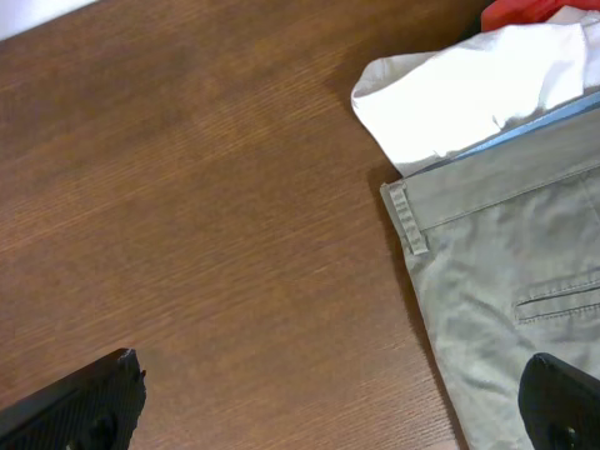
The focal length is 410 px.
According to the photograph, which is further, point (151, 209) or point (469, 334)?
point (151, 209)

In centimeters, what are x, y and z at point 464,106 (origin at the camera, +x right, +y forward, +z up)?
(11.0, 26.3, 7.9)

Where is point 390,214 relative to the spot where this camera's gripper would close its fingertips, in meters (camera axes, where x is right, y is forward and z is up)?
(0.057, 0.189, 0.042)

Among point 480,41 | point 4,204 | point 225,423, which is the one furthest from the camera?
point 4,204

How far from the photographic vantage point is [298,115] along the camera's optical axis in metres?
0.307

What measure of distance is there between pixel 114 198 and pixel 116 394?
25.3cm

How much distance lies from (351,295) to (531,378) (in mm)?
208

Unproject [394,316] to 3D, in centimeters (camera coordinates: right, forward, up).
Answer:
(6.9, 29.1, -6.7)

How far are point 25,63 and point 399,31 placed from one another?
28.8 centimetres

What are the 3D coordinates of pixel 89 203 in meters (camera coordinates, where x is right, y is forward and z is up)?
(-0.156, 0.314, 0.016)

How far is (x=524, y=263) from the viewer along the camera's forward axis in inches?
10.30

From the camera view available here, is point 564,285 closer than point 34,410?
No

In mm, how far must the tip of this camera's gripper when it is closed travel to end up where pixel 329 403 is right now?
217

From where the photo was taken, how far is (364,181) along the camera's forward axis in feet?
0.983

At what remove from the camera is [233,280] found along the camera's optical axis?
302 mm

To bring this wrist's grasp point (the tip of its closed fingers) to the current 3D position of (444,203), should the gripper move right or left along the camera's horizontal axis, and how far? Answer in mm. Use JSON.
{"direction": "right", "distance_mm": 93}

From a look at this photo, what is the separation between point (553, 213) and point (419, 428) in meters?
0.178

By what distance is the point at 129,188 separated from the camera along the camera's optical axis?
0.312 meters

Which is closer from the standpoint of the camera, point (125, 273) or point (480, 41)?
point (480, 41)

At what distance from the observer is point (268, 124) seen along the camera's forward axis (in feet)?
1.011

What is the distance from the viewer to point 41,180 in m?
0.317

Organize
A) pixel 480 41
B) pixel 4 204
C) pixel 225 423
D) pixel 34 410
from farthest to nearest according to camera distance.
1. pixel 4 204
2. pixel 225 423
3. pixel 480 41
4. pixel 34 410

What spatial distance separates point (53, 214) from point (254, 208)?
0.150 meters

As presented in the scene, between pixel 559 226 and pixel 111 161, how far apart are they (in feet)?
1.061

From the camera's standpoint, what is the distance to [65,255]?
0.312m

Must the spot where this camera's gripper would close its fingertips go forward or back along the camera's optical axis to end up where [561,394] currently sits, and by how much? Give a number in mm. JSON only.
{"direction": "back", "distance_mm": 19}

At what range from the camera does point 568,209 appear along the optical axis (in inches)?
10.15
